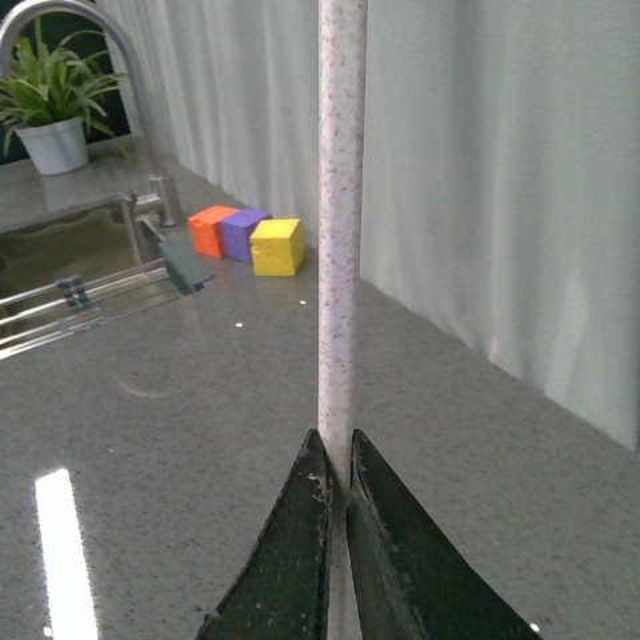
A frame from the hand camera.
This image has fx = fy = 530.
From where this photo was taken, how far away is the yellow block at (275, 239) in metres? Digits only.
0.746

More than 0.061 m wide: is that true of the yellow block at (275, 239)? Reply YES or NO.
YES

